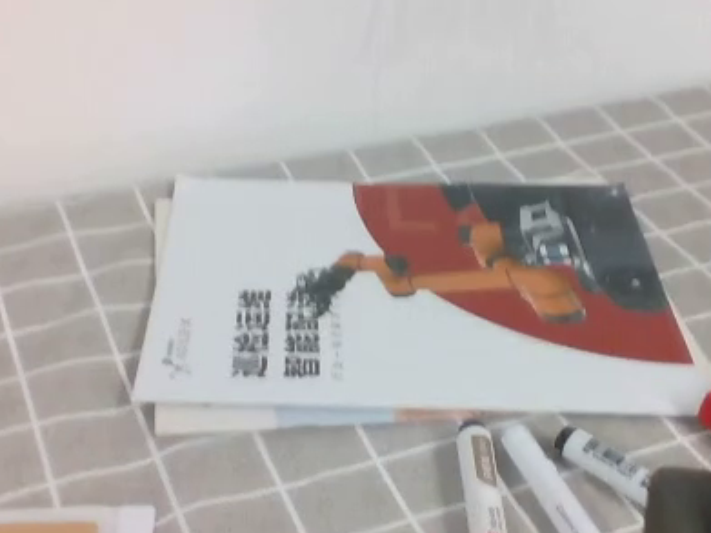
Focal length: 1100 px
Looking at this photo, what's the depth of the spot at pixel (504, 282)? Measure in centimetres. Answer in a sentence.
The estimated depth of the spot at pixel (504, 282) from the camera is 62.1 cm.

What distance is the spot at pixel (410, 490) from the camera at? Measure in centimetres. Answer in a sentence.
The estimated depth of the spot at pixel (410, 490) from the camera is 49.3 cm.

Between the spot at pixel (126, 482) and the spot at pixel (410, 490), how far is it? Measure in centimetres. Answer in a sentence.
The straight-line distance between the spot at pixel (410, 490) and the spot at pixel (126, 482) is 12.8 cm.

